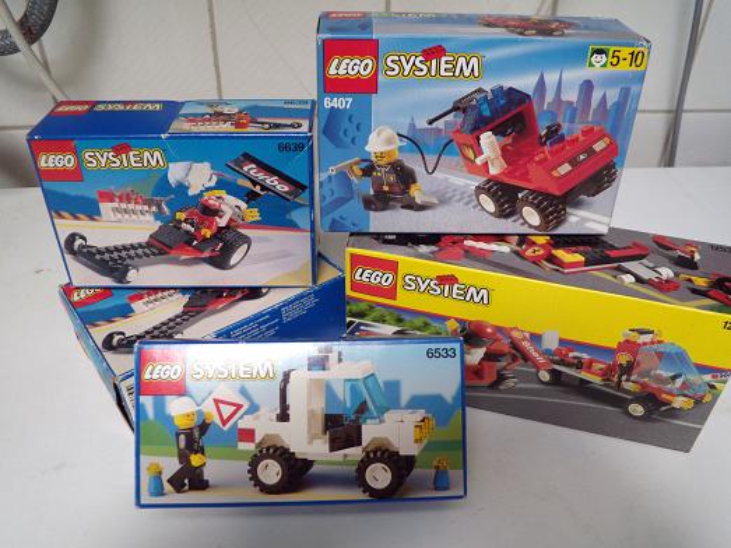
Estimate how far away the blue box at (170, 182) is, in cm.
34.6
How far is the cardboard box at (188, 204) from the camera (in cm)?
34.6
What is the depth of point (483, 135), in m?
0.285
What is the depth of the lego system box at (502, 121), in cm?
30.8
